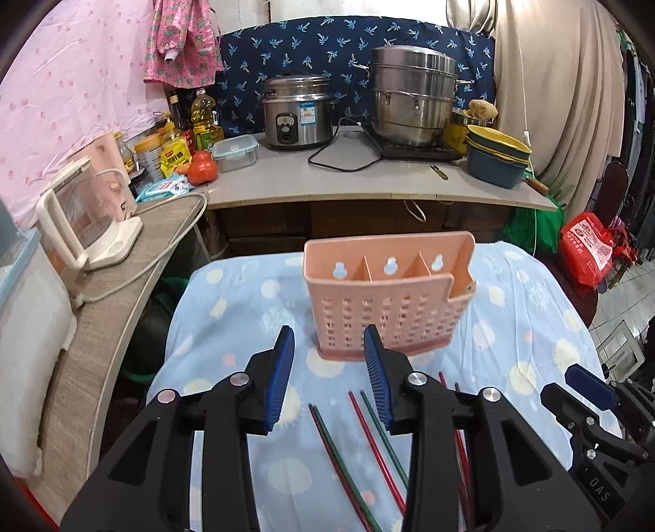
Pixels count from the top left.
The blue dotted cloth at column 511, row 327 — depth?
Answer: roughly 12.1 inches
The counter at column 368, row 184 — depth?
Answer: roughly 23.3 inches
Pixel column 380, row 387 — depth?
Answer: roughly 3.2 inches
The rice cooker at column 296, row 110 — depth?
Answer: roughly 26.4 inches
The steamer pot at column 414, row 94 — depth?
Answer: roughly 21.8 inches
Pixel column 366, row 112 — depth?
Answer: roughly 38.1 inches
